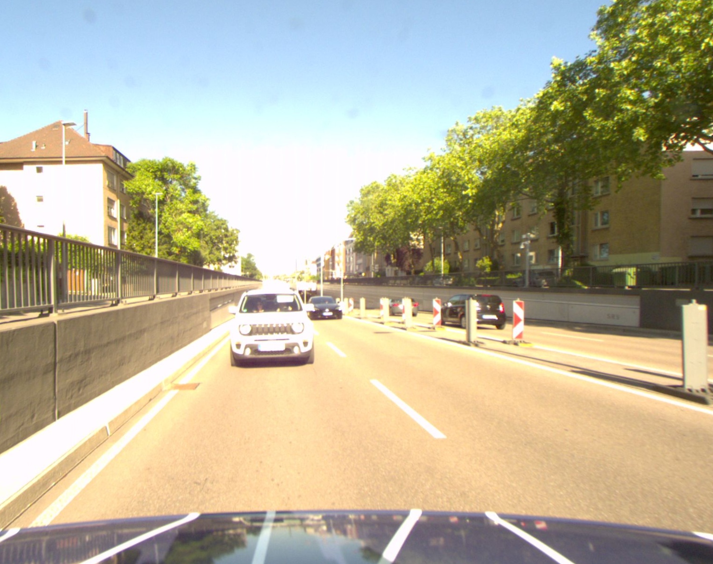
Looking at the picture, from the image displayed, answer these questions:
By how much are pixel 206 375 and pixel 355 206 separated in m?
70.6

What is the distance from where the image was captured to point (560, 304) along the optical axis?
77.5ft

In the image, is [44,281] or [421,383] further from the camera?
[421,383]

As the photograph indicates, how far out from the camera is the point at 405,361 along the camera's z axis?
10088 mm

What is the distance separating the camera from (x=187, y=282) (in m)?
13.1

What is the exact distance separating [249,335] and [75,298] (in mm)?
3599

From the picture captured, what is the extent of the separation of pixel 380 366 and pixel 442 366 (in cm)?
129

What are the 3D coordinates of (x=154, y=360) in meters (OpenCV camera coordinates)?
(-4.16, 1.60, 8.07)

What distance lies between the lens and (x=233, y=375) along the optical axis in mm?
8541

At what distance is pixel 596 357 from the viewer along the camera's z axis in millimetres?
11414

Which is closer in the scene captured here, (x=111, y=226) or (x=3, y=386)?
(x=3, y=386)

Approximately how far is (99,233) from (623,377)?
4093 cm

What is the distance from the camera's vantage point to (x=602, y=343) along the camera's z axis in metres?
14.7

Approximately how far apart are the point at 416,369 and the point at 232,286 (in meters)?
21.2

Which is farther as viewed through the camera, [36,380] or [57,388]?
[57,388]

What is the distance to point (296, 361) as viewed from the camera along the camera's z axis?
30.1 feet

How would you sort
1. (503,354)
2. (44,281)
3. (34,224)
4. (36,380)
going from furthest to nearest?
(34,224)
(503,354)
(44,281)
(36,380)

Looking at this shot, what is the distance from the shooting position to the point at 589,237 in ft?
141

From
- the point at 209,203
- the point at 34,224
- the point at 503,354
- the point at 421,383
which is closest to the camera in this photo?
the point at 421,383

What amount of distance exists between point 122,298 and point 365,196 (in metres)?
65.9

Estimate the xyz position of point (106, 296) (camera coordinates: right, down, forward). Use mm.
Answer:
(-4162, 235, 6424)

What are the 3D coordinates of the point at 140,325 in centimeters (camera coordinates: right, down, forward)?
(-403, 80, 729)

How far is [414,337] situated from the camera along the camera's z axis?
14922 mm
